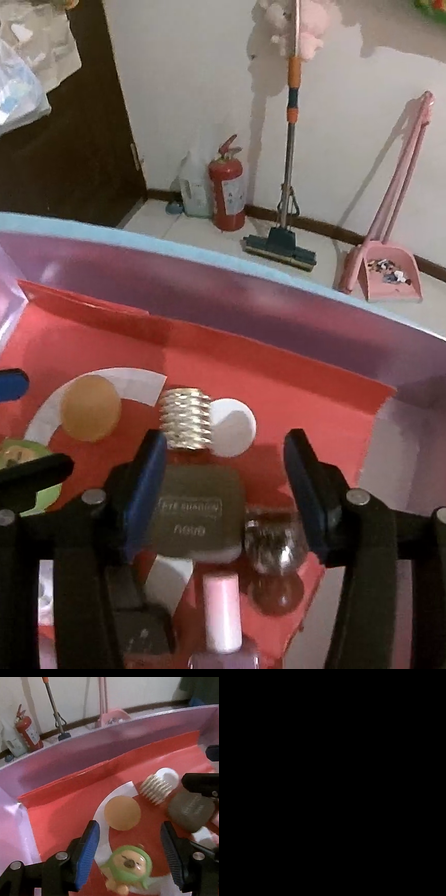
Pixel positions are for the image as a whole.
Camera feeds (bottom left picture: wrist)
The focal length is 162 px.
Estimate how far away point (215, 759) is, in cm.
15.8
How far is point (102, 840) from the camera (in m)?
0.165
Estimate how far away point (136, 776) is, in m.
0.201
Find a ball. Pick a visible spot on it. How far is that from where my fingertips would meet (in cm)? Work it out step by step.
Where the fingertips would meet: at (128, 826), depth ≈ 13.1 cm
Ball: at (122, 813), depth ≈ 16.3 cm
Forward = object depth − fingertip depth = 16.3 − 13.1 = 3.2 cm
Right of the fingertips ≈ -0.7 cm
Down from the fingertips ≈ -0.5 cm
Distance = √(forward² + right² + down²) = √(3.2² + (-0.7)² + (-0.5)²) = 3.3 cm
